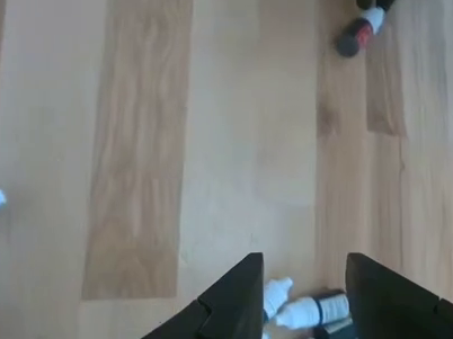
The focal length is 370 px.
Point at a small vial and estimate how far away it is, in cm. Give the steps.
Location: (310, 312)
Opposite edges: (308, 297), (315, 324)
Apparent span = sqrt((315 - 308)^2 + (324 - 297)^2) = 28 px
True span ≈ 1.6 cm
Depth = focal length * true span / apparent span = 370 * 1.6 / 28 = 21.1 cm
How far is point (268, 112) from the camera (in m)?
0.23
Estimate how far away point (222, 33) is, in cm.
22.5
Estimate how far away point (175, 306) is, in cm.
19.8
